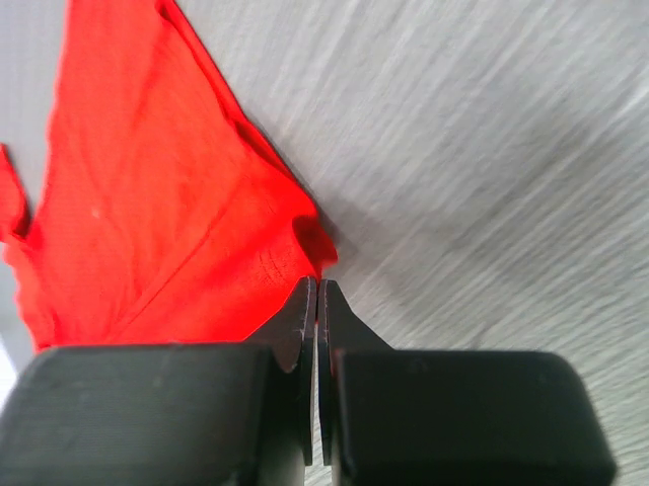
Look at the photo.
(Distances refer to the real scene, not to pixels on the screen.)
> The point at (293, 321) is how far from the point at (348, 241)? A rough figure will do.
4 in
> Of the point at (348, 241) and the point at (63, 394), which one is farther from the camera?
The point at (348, 241)
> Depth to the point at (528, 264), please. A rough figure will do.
6 in
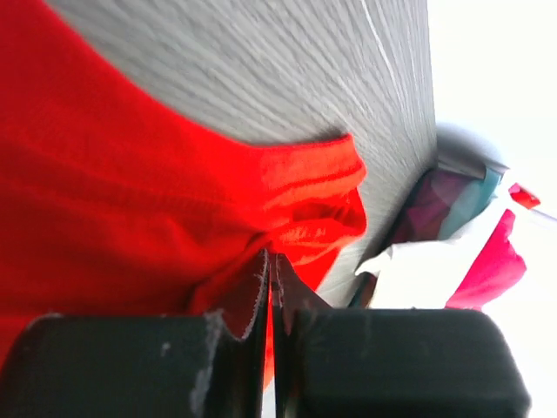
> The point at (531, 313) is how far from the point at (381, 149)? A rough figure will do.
22 in
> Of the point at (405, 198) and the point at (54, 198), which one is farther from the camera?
The point at (405, 198)
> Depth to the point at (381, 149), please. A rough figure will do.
9 in
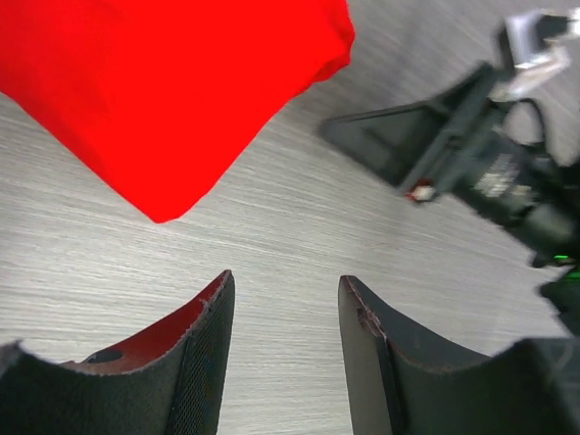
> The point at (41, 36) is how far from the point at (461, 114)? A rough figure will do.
10 in
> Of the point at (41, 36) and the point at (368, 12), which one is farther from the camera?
The point at (368, 12)
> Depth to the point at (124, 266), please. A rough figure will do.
11 in
